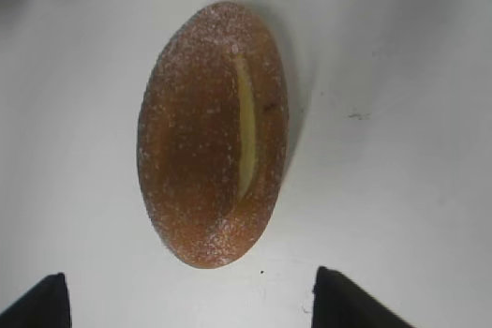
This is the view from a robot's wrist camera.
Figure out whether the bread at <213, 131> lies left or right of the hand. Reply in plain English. For alignment with the bread at <213, 131>, the direction of travel is right.
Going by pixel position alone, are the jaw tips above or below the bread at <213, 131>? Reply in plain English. In the photo, the jaw tips are below the bread at <213, 131>.
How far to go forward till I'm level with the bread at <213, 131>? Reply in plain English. The forward distance from the fingertips along the tool axis to the bread at <213, 131> is 69mm.
